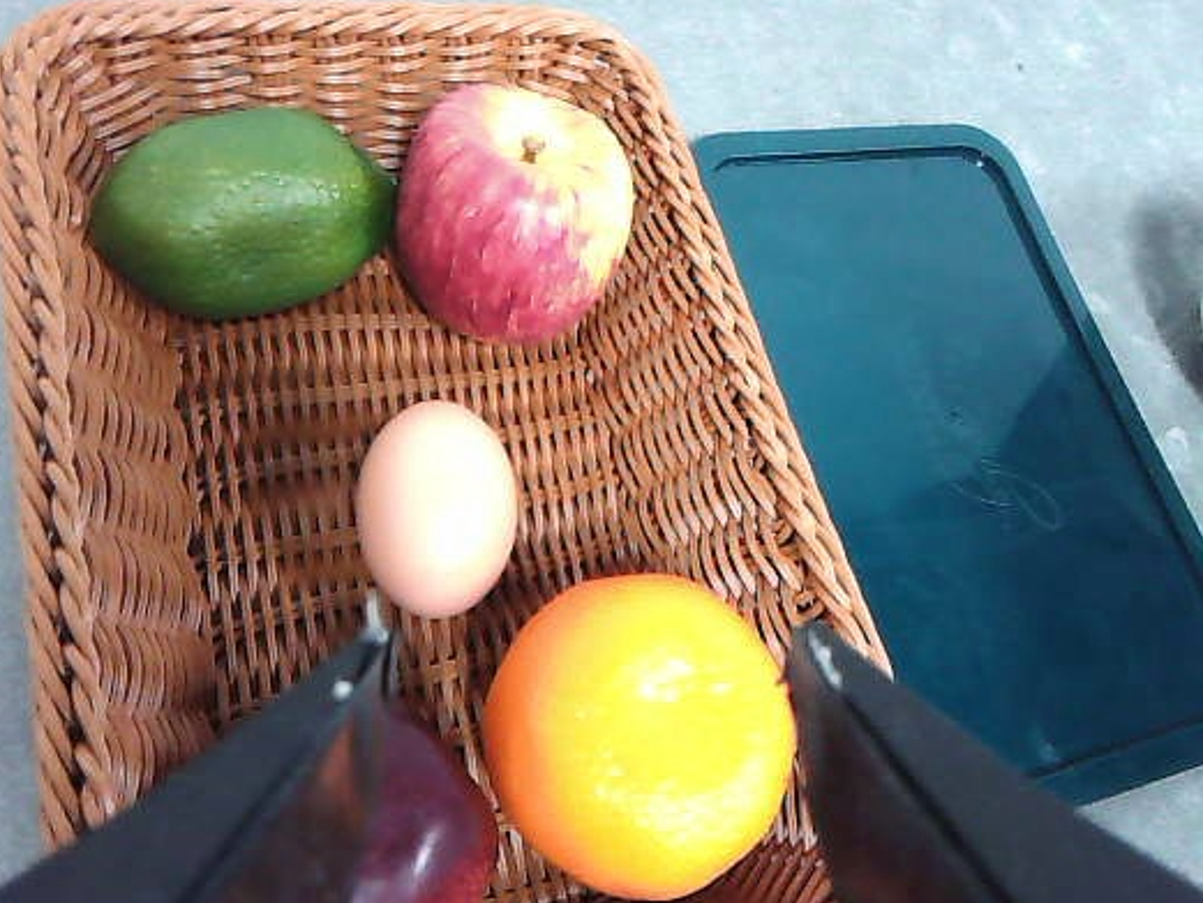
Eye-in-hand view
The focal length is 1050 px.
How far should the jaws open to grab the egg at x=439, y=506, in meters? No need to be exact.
Somewhere near 0.04 m.
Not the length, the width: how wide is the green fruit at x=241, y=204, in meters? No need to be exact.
Just about 0.06 m.
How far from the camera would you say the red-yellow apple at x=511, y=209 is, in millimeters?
293 mm from the camera.
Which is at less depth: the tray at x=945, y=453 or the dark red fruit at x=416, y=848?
It's the dark red fruit.
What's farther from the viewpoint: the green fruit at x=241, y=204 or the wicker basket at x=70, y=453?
The green fruit lies farther out.
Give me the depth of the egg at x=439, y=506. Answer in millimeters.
About 276 mm.
